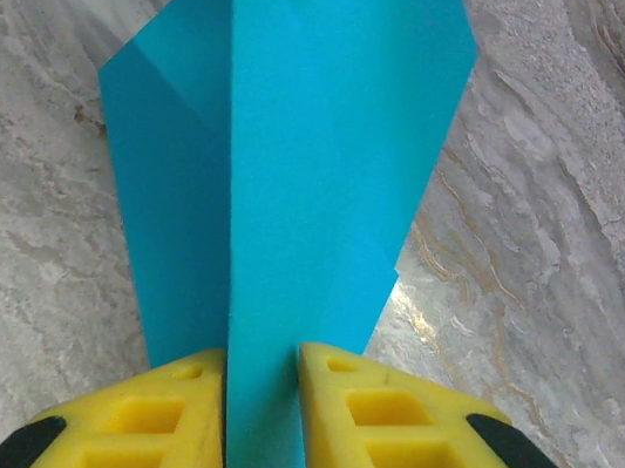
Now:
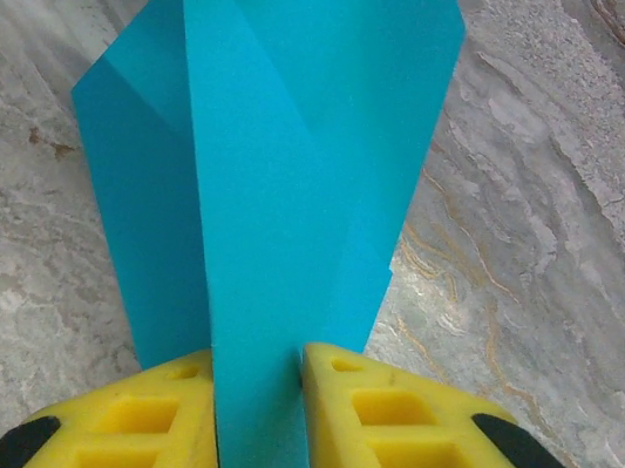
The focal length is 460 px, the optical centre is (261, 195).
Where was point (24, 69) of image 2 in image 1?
[71, 48]
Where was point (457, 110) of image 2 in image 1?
[475, 124]
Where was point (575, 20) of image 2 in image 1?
[584, 48]
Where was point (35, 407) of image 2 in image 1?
[72, 378]
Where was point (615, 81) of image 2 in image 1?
[617, 109]
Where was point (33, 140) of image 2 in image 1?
[78, 118]
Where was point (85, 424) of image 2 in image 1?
on the gripper
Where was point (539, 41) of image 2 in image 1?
[551, 65]
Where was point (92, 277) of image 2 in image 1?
[128, 255]
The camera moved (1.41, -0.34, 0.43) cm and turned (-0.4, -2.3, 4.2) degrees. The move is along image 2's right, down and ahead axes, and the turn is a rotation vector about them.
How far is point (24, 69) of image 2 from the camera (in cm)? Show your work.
Match in image 1: (71, 48)
Lens distortion: small
Corrected for the turn = (71, 48) rotated by (0.4, 2.3, -4.2) degrees = (82, 60)
Parallax in x = 82 - 24 = 58 px
Pixels from centre = 82 - 261 = -179 px
Depth = (focal length * move right - pixels from centre * move ahead) / parallax = (460 * 1.41 - (-179) * 0.43) / 58 = (648.6 - (-76.97)) / 58 = 725.57 / 58 = 12.5 cm
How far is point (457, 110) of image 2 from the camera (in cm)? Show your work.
Match in image 1: (475, 124)
Lens distortion: small
Corrected for the turn = (475, 124) rotated by (0.4, 2.3, -4.2) degrees = (492, 103)
Parallax in x = 492 - 457 = 35 px
Pixels from centre = 492 - 261 = 231 px
Depth = (focal length * move right - pixels from centre * move ahead) / parallax = (460 * 1.41 - 231 * 0.43) / 35 = (648.6 - 99.33) / 35 = 549.27 / 35 = 15.7 cm
